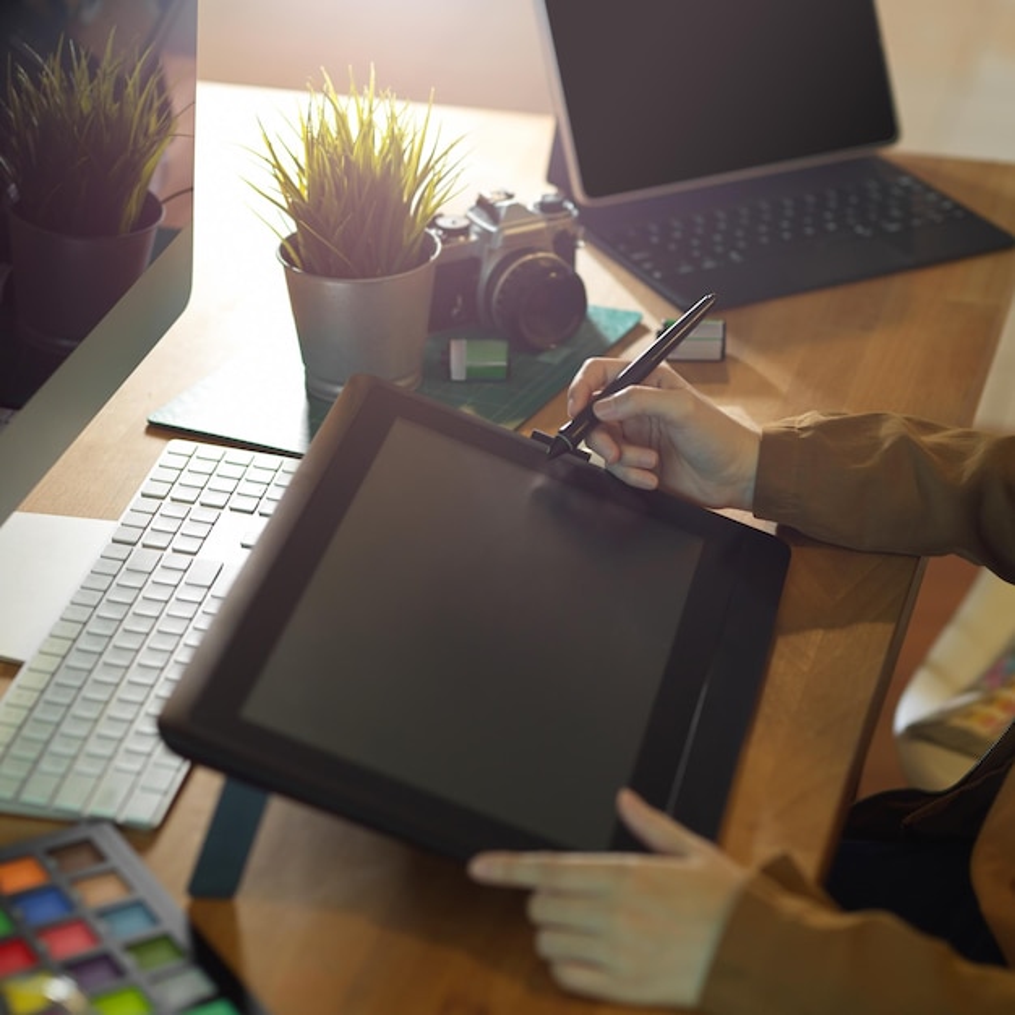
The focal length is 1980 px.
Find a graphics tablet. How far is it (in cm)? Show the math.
Position in the image: (480, 639)
Edge pixels: (213, 625), (762, 654)
Apparent size = sqrt((762 - 213)**2 + (654 - 625)**2) = 550 px
True size ~ 33.1 cm
Depth = focal length * true size / apparent size = 1980 * 33.1 / 550 = 119.2 cm
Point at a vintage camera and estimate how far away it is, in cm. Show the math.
Position in the image: (511, 269)
Edge pixels: (432, 226), (587, 305)
Apparent size = sqrt((587 - 432)**2 + (305 - 226)**2) = 174 px
True size ~ 13.9 cm
Depth = focal length * true size / apparent size = 1980 * 13.9 / 174 = 158.2 cm
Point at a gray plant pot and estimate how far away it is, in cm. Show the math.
Position in the image: (360, 325)
Edge pixels: (299, 339), (428, 308)
Apparent size = sqrt((428 - 299)**2 + (339 - 308)**2) = 133 px
True size ~ 9.9 cm
Depth = focal length * true size / apparent size = 1980 * 9.9 / 133 = 147.4 cm
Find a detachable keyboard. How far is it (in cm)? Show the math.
Position in the image: (788, 232)
Edge pixels: (600, 245), (1006, 232)
Apparent size = sqrt((1006 - 600)**2 + (245 - 232)**2) = 406 px
True size ~ 36.6 cm
Depth = focal length * true size / apparent size = 1980 * 36.6 / 406 = 178.5 cm
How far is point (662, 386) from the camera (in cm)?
144.0
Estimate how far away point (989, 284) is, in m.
1.743
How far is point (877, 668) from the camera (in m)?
1.309
